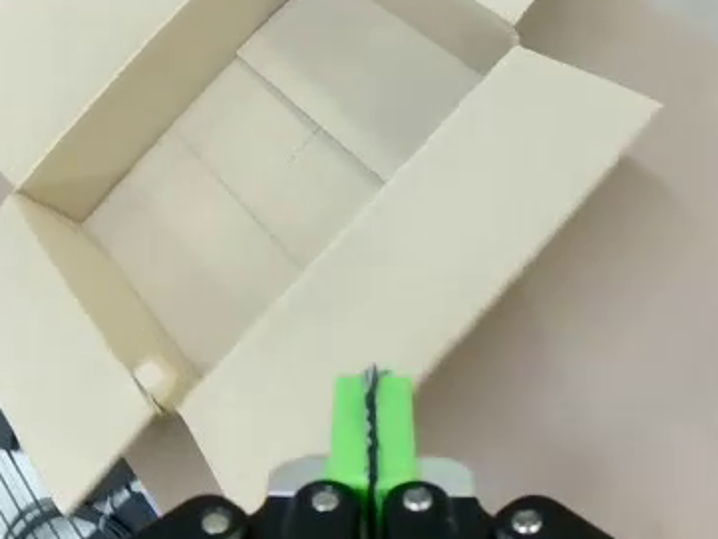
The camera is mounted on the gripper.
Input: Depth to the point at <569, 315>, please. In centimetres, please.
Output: 49.5 cm
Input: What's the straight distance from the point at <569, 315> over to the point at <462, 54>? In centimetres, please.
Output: 22.5 cm
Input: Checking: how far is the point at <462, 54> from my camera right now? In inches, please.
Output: 22.1 in
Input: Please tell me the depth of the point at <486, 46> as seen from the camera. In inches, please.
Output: 20.2 in
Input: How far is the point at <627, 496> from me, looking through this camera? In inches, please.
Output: 17.6 in
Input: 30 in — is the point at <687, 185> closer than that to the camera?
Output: yes
